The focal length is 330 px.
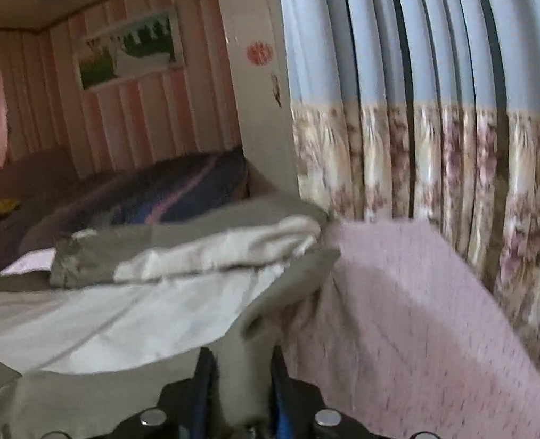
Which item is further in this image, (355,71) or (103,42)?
(103,42)

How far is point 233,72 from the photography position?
252.2 cm

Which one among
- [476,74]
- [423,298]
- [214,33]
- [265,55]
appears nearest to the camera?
[423,298]

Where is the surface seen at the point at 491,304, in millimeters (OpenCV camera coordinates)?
(303, 100, 360)

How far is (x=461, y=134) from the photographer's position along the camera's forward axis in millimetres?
558

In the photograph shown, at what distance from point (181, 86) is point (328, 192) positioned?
2.970m

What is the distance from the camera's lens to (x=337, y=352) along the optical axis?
329mm

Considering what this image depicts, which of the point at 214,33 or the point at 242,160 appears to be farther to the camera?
the point at 214,33

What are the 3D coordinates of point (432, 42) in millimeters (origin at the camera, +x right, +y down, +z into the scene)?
(311, -345, 503)

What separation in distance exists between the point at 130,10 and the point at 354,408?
3.853 meters

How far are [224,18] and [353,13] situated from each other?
91.29 inches

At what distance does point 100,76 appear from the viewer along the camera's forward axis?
3071 millimetres

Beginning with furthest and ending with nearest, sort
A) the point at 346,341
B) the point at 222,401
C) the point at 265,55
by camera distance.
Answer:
the point at 265,55, the point at 346,341, the point at 222,401

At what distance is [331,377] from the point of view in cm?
29.8

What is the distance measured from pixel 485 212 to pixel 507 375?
42.1 centimetres

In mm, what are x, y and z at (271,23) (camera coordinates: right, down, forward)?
(49, -1614, 2340)

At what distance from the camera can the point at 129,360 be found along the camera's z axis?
332mm

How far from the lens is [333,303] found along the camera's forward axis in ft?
1.358

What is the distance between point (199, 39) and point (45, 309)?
317.4cm

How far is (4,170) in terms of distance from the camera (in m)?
2.402

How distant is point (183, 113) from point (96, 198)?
1547mm

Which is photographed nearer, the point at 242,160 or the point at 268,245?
the point at 268,245

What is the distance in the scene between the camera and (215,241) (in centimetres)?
51.6
